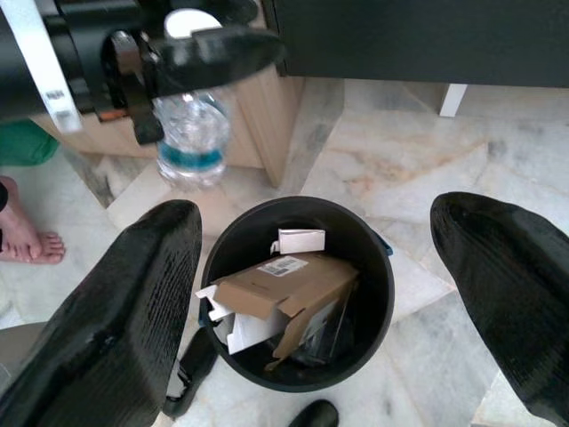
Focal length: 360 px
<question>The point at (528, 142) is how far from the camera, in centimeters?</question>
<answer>approx. 85.8 centimeters</answer>
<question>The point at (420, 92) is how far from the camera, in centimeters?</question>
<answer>approx. 95.0 centimeters</answer>
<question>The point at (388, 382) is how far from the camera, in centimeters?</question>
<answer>approx. 70.5 centimeters</answer>
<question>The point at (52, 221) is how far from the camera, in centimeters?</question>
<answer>approx. 99.9 centimeters</answer>
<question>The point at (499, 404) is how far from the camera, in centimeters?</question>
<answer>approx. 66.2 centimeters</answer>
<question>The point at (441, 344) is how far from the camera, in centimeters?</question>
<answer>approx. 71.6 centimeters</answer>
